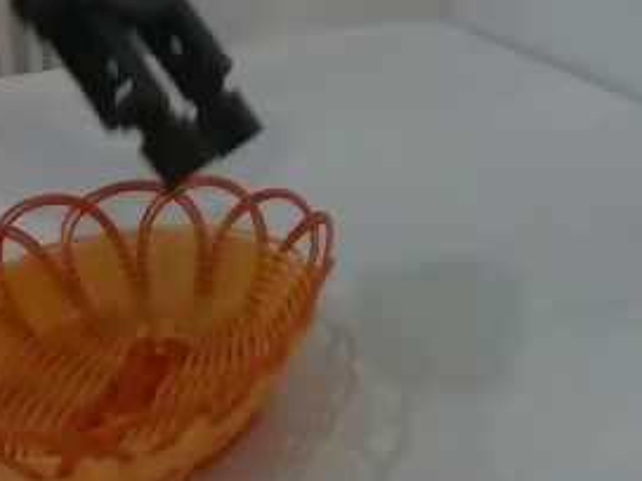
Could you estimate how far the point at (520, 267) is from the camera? Roughly 531 mm.
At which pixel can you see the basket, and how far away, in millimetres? (95, 352), 434 mm
